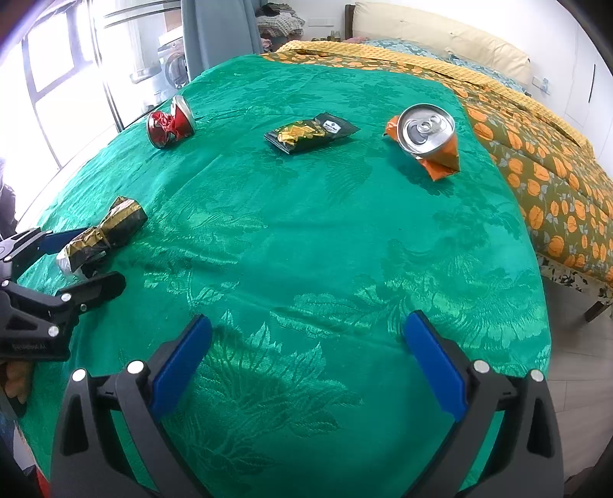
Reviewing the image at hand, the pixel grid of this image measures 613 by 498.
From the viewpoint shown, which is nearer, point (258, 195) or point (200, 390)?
point (200, 390)

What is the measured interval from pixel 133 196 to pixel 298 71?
1.635 ft

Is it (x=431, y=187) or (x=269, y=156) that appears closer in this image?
(x=431, y=187)

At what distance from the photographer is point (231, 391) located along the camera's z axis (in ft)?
0.290

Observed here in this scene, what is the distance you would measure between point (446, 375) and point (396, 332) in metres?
0.039

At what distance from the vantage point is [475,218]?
148mm

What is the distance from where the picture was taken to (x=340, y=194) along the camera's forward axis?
0.549 ft

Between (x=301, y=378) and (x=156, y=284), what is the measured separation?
10.0 cm

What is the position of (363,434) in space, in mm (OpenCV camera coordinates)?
(24, 76, 75)

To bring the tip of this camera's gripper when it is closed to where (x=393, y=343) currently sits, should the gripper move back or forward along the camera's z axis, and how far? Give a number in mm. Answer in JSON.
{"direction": "back", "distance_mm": 29}

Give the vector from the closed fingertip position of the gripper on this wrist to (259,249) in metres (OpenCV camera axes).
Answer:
(-0.028, -0.039, 0.007)

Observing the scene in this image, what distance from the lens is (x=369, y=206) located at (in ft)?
0.518

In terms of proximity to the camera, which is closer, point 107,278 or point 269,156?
point 107,278

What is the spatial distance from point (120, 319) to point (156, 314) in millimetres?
30

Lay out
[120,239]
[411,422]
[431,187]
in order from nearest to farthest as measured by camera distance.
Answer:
[411,422] < [120,239] < [431,187]

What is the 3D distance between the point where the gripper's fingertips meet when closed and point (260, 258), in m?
0.043

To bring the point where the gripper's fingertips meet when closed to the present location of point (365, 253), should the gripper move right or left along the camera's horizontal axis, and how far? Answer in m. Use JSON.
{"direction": "right", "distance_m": 0.033}

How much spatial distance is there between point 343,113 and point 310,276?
9.90 inches

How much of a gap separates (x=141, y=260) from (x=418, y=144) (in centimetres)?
23.0

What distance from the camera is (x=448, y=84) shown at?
0.489 m

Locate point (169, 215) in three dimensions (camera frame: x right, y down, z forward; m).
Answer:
(-0.106, -0.029, 0.160)

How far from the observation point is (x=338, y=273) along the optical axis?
0.125 m

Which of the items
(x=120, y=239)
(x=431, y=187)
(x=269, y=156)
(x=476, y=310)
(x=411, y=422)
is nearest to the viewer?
(x=411, y=422)

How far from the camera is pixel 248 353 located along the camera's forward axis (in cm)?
9.9

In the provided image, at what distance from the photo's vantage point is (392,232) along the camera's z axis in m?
0.142

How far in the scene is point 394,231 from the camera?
0.470 ft

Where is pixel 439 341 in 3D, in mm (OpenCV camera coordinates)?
(53, 35, 78)
